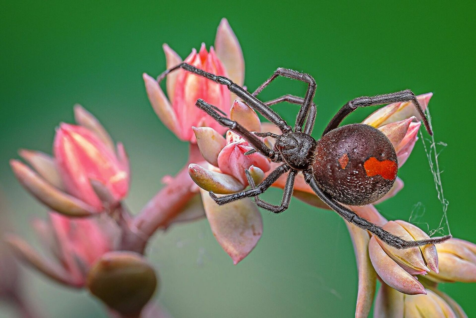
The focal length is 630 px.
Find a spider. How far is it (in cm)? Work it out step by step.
Location: (323, 158)
Endpoints: (164, 72), (450, 236)
Size in pixels = √((450 - 164)² + (236 - 72)²) = 330 px
Real size ≈ 2.5 cm
Depth = focal length × real size / size in pixels = 630 × 2.5 / 330 = 4.8 cm
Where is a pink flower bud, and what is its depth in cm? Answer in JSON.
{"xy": [67, 246], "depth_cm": 5.5}
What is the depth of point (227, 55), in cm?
5.2
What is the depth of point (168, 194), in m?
0.05
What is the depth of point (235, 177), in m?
0.04
